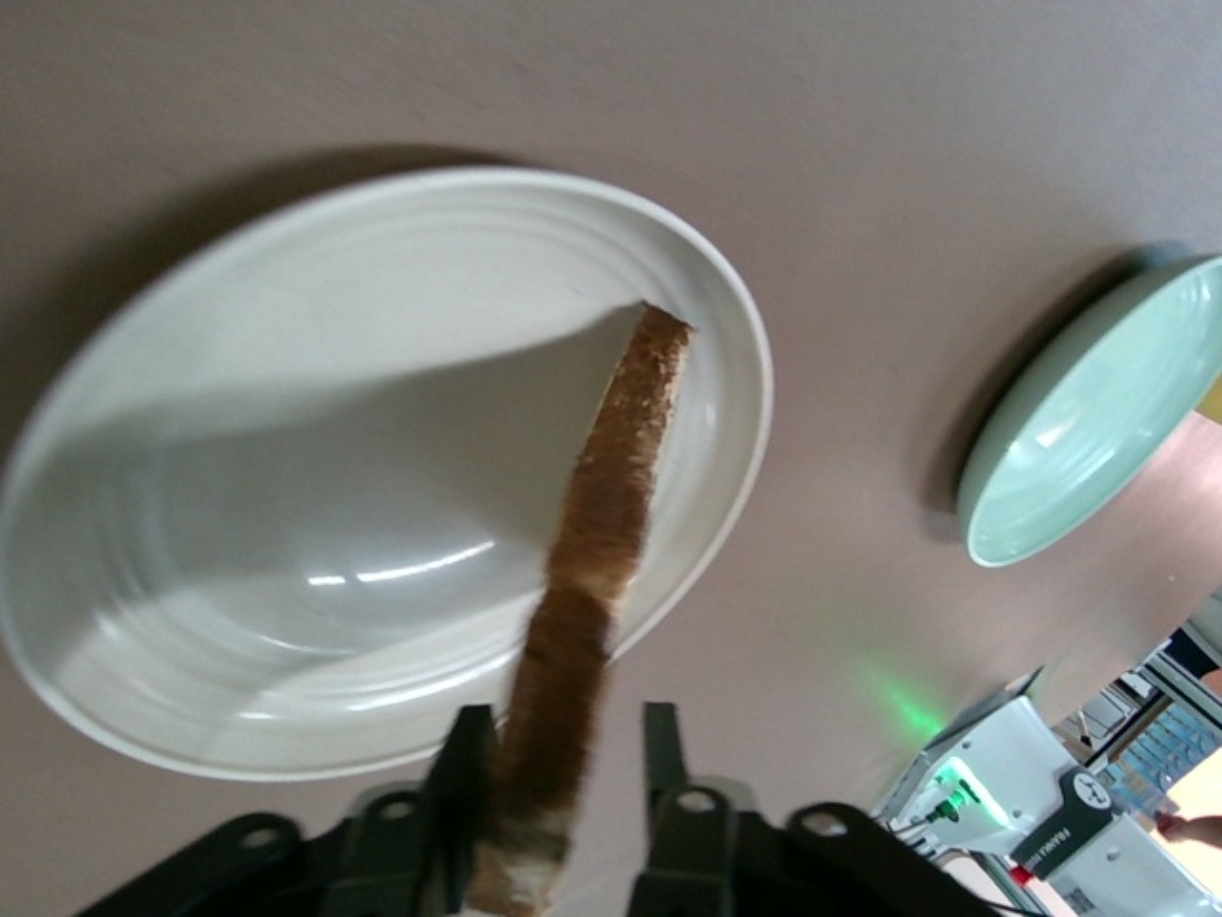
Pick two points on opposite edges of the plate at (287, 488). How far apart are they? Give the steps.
Actual size ≈ 18.3 cm
Edge pixels: (16, 659), (740, 279)
Size in pixels = √((740 - 16)² + (659 - 279)²) = 818 px
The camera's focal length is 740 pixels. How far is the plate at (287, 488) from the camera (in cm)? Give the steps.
Depth = focal length × actual size / size in pixels = 740 × 18.3 / 818 = 16.6 cm
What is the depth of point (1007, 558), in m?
0.442
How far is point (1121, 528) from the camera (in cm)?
64.5
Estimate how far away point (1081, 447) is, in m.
0.444
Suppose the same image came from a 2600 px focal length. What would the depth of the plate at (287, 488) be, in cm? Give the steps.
Depth = focal length × actual size / size in pixels = 2600 × 18.3 / 818 = 58.2 cm
